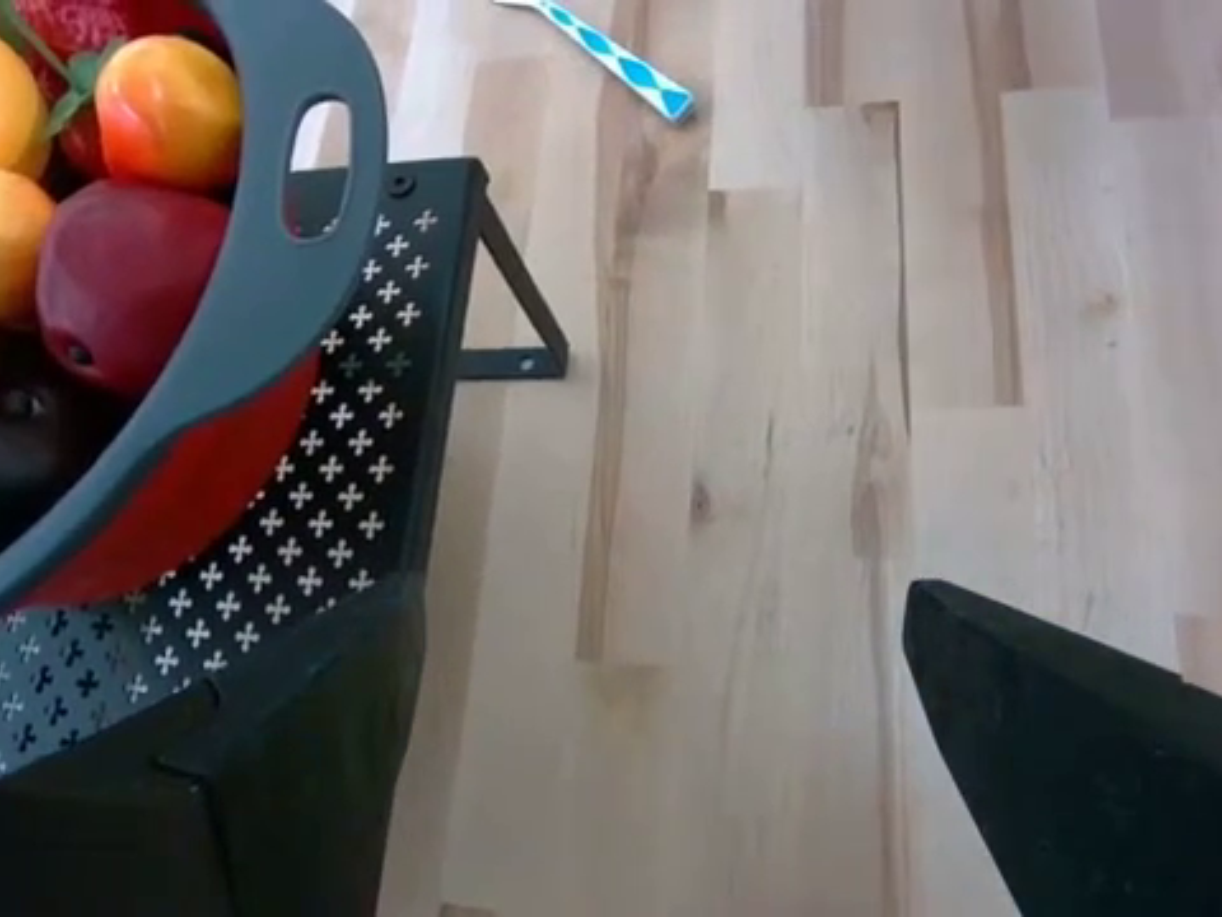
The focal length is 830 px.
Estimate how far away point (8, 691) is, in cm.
25.0
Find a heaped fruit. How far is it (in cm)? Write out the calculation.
Position in the image: (136, 233)
Endpoints: (80, 376), (155, 189)
Apparent span = sqrt((155 - 80)^2 + (376 - 189)^2) = 201 px
Physical span: about 4.0 cm
Distance from the camera = focal length * physical span / apparent span = 830 * 4.0 / 201 = 16.5 cm
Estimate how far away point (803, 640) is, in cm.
31.7
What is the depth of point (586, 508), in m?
0.35
